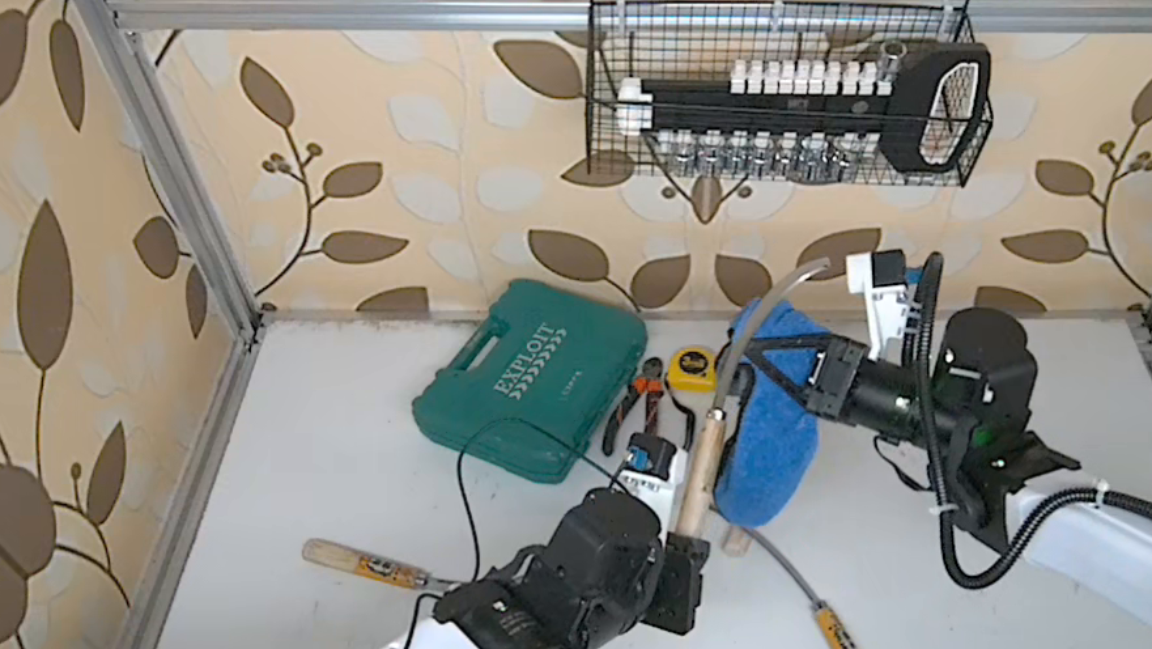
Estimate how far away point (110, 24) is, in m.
0.94
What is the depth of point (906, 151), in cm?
88.1
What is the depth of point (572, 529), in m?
0.62
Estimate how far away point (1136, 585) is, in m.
0.57
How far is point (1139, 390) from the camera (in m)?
1.17
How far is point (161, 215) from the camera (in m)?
1.10
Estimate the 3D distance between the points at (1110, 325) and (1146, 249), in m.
0.10
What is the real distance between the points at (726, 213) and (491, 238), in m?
0.29
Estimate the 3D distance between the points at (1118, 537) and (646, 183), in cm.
69.5
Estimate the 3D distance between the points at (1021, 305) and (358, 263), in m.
0.85
